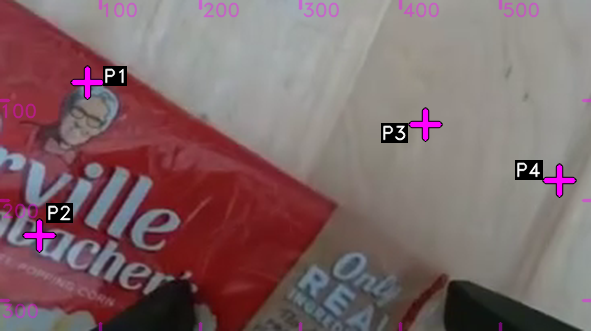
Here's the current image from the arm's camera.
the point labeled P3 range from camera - 111 mm.
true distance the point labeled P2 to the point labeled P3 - 82 mm.
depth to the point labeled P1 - 104 mm.
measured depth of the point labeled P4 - 110 mm.
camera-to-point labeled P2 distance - 100 mm.
